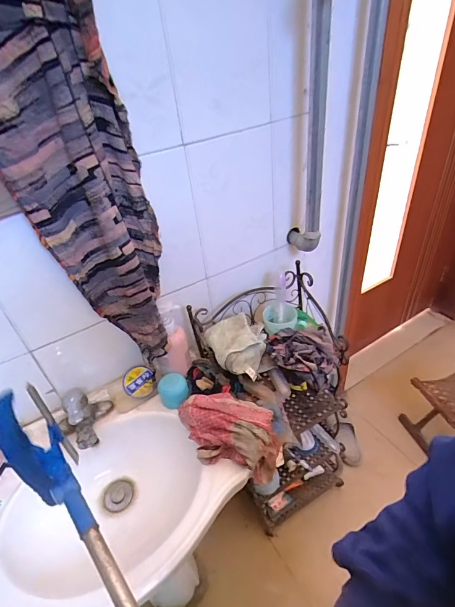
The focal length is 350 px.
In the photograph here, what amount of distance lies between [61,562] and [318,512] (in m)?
0.901

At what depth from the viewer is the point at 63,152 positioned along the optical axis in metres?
0.551

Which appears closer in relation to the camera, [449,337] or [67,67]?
[67,67]

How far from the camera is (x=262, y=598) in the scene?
1.075 m

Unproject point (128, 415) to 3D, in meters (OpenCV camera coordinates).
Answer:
(-0.218, 0.246, 0.767)

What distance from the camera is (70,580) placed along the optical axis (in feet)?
1.783

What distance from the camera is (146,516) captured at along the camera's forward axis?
2.324 feet

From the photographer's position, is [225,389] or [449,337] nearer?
[225,389]

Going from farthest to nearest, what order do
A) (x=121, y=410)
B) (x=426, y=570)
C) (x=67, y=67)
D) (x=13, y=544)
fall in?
(x=121, y=410) → (x=13, y=544) → (x=67, y=67) → (x=426, y=570)

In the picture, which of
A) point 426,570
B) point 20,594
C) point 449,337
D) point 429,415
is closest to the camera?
point 426,570

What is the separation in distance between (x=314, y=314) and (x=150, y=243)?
454 millimetres

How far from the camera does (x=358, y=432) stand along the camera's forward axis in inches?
54.16

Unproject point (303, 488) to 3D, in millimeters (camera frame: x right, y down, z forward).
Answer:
(263, 636, 1204)

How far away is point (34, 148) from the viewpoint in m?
0.531

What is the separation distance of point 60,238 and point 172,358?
329 mm

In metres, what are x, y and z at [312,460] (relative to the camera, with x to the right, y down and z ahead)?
(0.264, 0.488, 1.085)

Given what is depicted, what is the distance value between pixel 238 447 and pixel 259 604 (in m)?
0.796

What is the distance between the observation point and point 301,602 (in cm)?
107.8

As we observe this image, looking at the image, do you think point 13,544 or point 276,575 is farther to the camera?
point 276,575

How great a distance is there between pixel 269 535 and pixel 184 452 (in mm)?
571

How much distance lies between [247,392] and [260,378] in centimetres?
4.6

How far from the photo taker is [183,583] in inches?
41.59

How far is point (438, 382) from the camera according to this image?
1278 mm
